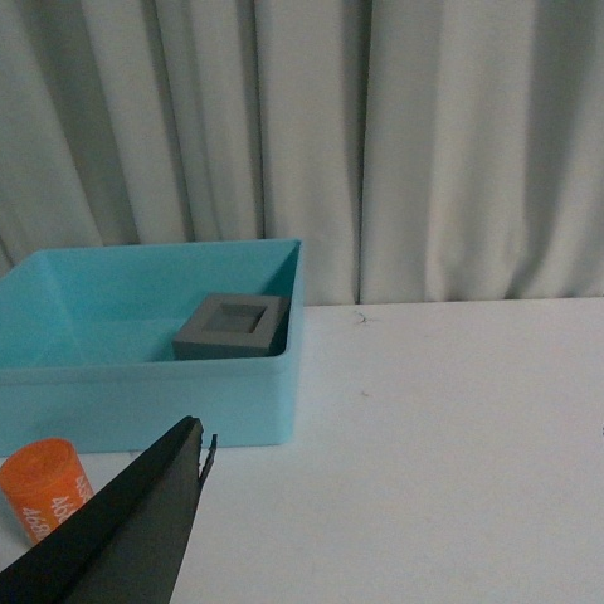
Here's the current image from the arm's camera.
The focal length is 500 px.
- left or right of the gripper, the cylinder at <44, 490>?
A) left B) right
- A
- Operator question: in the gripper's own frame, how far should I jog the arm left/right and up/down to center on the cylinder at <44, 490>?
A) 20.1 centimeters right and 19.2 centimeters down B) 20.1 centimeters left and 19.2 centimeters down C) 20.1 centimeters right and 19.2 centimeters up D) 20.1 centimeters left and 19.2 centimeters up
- B
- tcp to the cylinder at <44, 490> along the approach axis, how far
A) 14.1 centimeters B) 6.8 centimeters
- A
